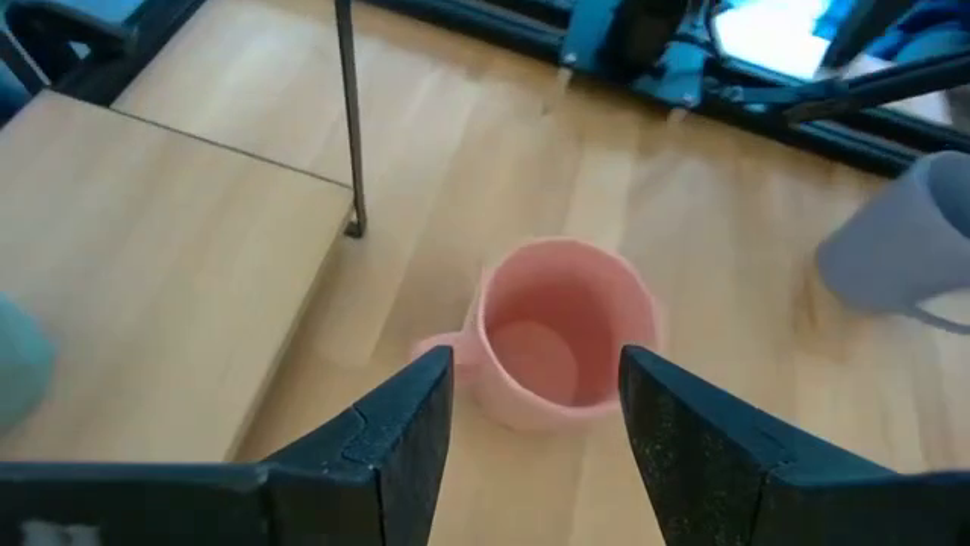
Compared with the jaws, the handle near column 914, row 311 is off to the right.
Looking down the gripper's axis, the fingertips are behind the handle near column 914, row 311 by 0.226 m.
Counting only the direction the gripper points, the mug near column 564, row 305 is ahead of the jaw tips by 0.171 m.
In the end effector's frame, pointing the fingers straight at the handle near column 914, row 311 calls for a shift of 0.297 m to the right and 0.088 m down.
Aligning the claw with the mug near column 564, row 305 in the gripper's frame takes 0.034 m to the right and 0.059 m down.
